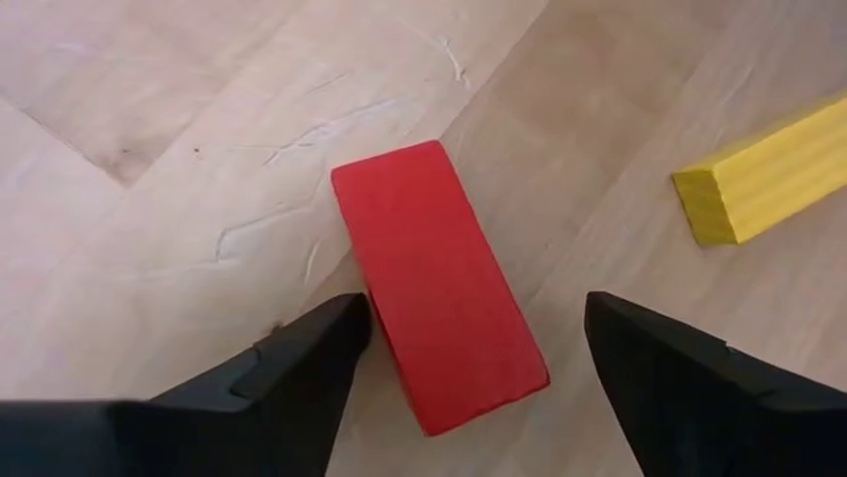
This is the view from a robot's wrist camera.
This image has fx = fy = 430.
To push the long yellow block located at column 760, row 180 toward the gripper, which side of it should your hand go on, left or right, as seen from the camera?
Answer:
Right
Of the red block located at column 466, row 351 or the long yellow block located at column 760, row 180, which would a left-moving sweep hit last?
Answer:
The red block
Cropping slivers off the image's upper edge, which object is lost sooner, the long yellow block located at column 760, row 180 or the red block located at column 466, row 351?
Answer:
The long yellow block
